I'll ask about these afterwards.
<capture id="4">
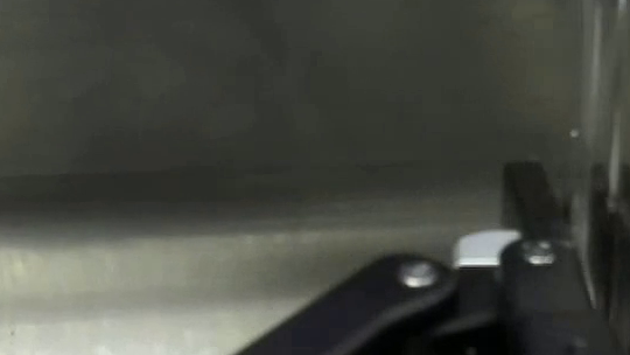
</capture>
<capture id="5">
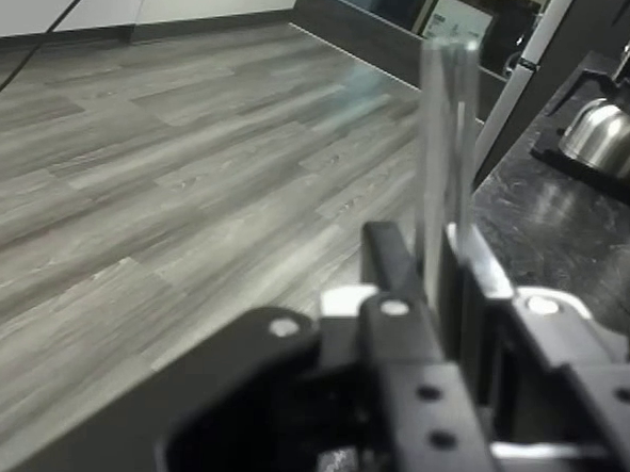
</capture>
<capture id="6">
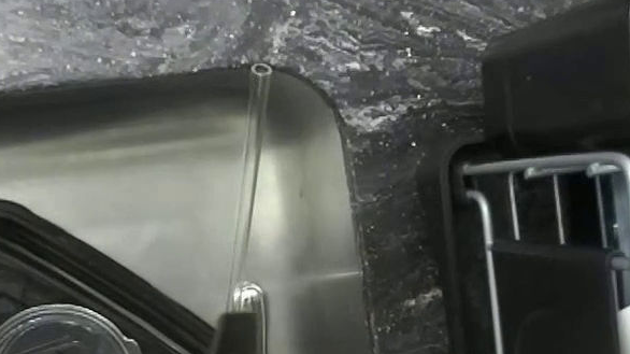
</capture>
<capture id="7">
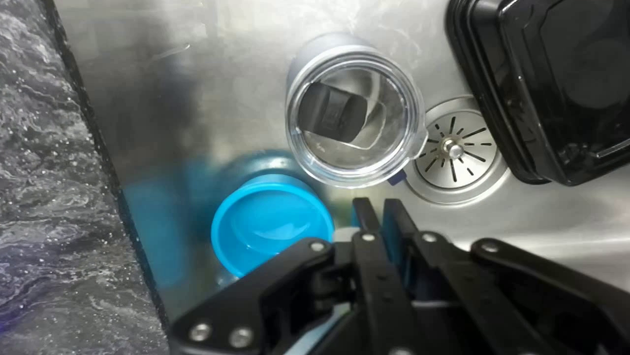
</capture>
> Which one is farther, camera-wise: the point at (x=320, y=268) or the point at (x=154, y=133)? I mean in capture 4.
point at (x=320, y=268)
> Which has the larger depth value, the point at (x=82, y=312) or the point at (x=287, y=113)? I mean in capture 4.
point at (x=82, y=312)
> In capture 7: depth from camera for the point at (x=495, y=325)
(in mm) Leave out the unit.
78
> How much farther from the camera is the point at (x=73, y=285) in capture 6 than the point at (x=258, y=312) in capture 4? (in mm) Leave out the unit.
207
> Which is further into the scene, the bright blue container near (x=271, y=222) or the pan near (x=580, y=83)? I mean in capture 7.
bright blue container
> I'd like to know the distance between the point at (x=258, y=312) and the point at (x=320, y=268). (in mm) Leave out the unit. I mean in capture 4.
22
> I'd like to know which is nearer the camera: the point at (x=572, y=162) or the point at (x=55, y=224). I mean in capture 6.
point at (x=572, y=162)
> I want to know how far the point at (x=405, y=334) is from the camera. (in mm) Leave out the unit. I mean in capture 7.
74
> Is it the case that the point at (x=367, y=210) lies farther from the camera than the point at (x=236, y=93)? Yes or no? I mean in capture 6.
no
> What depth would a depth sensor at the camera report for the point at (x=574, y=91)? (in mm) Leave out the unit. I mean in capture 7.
290
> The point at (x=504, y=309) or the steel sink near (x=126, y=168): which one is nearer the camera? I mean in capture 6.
point at (x=504, y=309)
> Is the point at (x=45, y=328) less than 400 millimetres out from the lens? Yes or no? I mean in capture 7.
yes
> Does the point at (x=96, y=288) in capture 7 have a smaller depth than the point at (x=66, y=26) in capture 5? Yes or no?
yes
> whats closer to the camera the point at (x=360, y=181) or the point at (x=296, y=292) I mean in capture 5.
point at (x=296, y=292)
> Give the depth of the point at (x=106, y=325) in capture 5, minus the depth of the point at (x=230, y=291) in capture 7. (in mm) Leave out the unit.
1818
